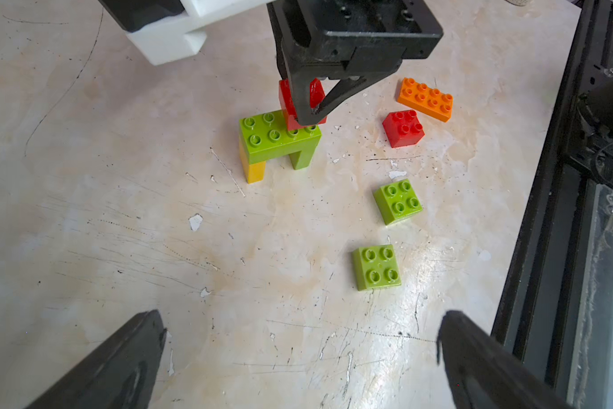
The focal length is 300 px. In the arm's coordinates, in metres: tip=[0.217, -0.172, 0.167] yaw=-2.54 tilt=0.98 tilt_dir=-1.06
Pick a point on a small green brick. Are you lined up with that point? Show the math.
Small green brick: pixel (377, 268)
Spot straight below the gripper: (268, 333)
Gap right in the picture ~ 0.087 m
Gap up in the picture ~ 0.044 m
Picture right, in the arm's axes = (cos(yaw), sin(yaw)) = (cos(-2.54), sin(-2.54)) = (-0.824, -0.566)
Picture up, in the arm's axes = (-sin(yaw), cos(yaw)) = (0.566, -0.824)
Move = gap right * picture right + gap up * picture up = 0.087 * (-0.824, -0.566) + 0.044 * (0.566, -0.824) = (-0.047, -0.085) m
Goal = tip + move = (0.217, -0.172) + (-0.047, -0.085) = (0.170, -0.257) m
Distance to move = sqrt((-0.047)**2 + (-0.085)**2) = 0.097 m
Lined up (within 0.02 m)? 0.097 >= 0.02, so no
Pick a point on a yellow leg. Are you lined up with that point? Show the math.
Yellow leg: pixel (254, 169)
Spot straight below the gripper: (268, 333)
Gap right in the picture ~ -0.019 m
Gap up in the picture ~ 0.120 m
Picture right, in the arm's axes = (cos(yaw), sin(yaw)) = (cos(-2.54), sin(-2.54)) = (-0.824, -0.566)
Picture up, in the arm's axes = (-sin(yaw), cos(yaw)) = (0.566, -0.824)
Move = gap right * picture right + gap up * picture up = -0.019 * (-0.824, -0.566) + 0.120 * (0.566, -0.824) = (0.084, -0.088) m
Goal = tip + move = (0.217, -0.172) + (0.084, -0.088) = (0.301, -0.260) m
Distance to move = sqrt(0.084**2 + (-0.088)**2) = 0.122 m
Lined up (within 0.02 m)? 0.122 >= 0.02, so no
